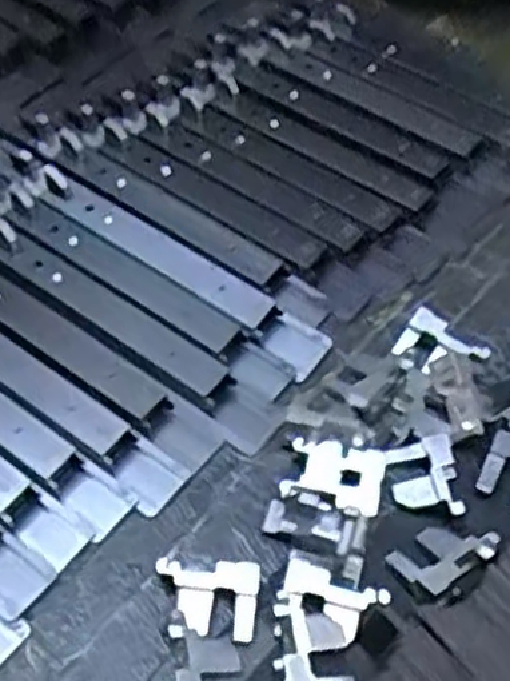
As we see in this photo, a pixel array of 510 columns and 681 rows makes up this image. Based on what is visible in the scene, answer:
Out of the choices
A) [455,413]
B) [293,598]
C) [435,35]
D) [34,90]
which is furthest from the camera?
[435,35]

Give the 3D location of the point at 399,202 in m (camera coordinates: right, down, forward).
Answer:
(0.070, -0.068, 0.475)

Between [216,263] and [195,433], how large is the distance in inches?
3.35

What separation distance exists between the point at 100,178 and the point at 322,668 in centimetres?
25.5

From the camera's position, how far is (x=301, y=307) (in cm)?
43.3

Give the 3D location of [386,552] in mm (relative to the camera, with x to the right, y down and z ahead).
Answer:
(49, 80, 363)

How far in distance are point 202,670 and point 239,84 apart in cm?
31.7

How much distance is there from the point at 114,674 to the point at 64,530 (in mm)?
58

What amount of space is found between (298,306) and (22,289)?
4.87 inches

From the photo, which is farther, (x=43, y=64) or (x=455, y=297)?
(x=43, y=64)

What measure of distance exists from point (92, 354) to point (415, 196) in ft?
0.61

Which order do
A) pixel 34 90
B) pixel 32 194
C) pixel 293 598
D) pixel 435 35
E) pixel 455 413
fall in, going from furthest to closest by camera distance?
pixel 435 35, pixel 34 90, pixel 32 194, pixel 455 413, pixel 293 598

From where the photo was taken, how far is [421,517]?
37.0 centimetres

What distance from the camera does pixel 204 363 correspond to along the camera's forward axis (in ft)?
1.31

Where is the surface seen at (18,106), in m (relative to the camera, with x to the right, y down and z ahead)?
(-0.128, -0.127, 0.512)

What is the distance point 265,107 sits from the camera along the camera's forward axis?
0.51 meters

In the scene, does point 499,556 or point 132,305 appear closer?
point 499,556

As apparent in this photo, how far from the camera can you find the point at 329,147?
1.644 ft

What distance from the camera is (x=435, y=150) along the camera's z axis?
50.0cm

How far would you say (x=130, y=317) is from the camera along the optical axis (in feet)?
1.36

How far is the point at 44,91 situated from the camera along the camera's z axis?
1.725 feet

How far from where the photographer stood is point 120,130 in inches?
18.92

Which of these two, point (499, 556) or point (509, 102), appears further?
point (509, 102)
